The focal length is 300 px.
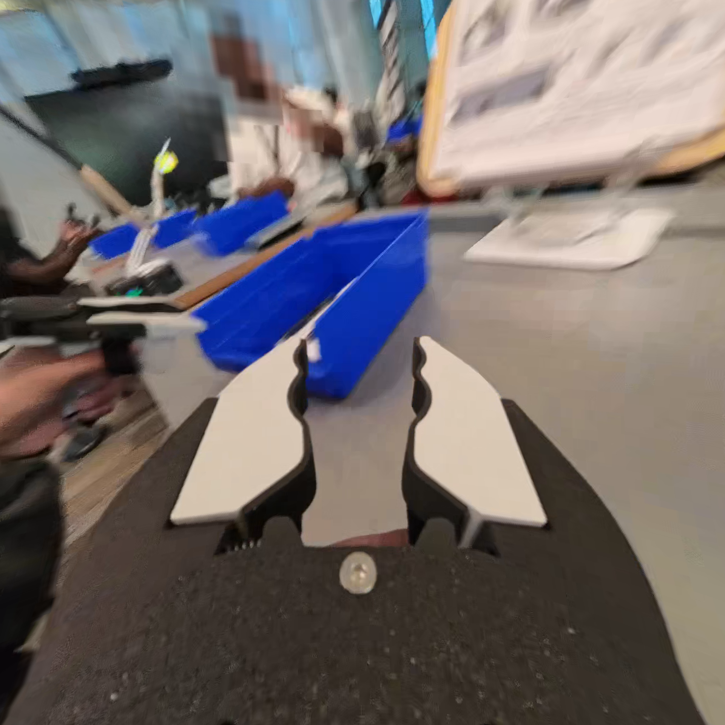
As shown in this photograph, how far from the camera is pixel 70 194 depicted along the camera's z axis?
3141 millimetres

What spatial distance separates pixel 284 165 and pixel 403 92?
576 millimetres

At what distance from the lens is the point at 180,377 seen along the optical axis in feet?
1.556

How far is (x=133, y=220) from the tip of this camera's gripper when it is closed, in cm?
123.2

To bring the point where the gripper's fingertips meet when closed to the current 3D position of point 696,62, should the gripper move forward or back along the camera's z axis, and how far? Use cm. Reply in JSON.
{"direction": "forward", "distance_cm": 11.6}

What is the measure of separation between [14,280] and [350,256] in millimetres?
1609

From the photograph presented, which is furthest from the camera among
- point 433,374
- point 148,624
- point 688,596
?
point 688,596

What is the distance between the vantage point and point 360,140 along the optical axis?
2360 mm

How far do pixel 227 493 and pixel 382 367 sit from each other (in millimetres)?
292

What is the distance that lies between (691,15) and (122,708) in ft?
1.663

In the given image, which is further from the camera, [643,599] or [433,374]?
[433,374]

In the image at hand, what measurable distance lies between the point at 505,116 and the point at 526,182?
0.084m

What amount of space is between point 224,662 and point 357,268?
53.9 centimetres

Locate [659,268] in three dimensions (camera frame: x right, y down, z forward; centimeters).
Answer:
(33.6, -10.6, 34.4)

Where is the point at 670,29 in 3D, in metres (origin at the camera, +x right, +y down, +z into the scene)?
(0.271, -0.293, 0.267)

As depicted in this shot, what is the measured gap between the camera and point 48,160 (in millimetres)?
2993

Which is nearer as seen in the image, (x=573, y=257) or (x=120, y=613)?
(x=120, y=613)

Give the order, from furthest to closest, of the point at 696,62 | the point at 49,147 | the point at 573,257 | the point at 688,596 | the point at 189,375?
the point at 49,147, the point at 189,375, the point at 573,257, the point at 696,62, the point at 688,596

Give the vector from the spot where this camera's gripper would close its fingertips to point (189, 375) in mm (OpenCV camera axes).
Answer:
(-268, 29, 329)

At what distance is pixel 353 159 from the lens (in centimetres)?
139.8

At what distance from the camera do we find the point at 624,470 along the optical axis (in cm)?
19.8

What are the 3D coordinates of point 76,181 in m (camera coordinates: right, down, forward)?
(-2.950, -1.865, 3.133)

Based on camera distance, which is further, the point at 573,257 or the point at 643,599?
the point at 573,257

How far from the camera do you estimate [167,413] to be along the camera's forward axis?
407 mm

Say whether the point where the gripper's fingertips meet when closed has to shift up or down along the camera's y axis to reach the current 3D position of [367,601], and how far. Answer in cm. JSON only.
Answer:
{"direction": "down", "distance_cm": 4.6}

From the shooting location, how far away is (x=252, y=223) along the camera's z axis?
3.145 feet

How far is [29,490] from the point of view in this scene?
25.7cm
